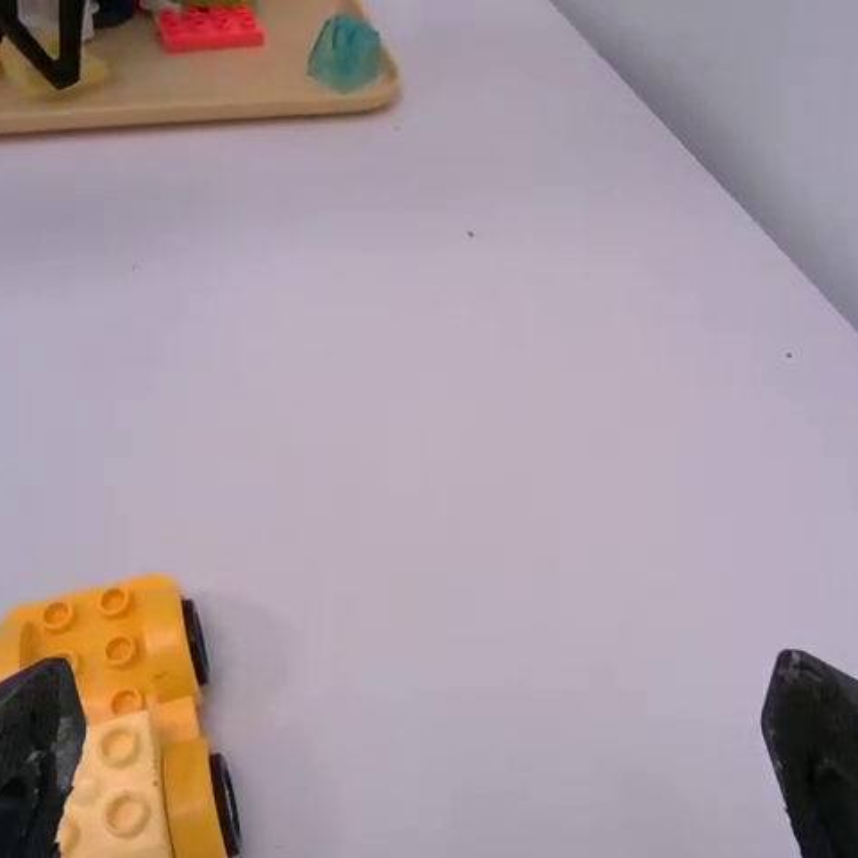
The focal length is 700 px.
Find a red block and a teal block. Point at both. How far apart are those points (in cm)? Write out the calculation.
Red block: at (211, 27), depth ~ 44.6 cm
Teal block: at (345, 52), depth ~ 42.8 cm
Difference in the image plane ~ 9.2 cm
Depth difference = 44.6 - 42.8 = 1.8 cm
Straight-line distance = sqrt(difference in the image plane**2 + depth difference**2) = sqrt(9.2**2 + 1.8**2) = 9.4 cm
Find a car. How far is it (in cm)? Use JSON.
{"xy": [115, 699], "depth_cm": 19.4}
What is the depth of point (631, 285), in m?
0.367
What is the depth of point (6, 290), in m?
0.311
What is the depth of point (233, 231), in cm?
35.3
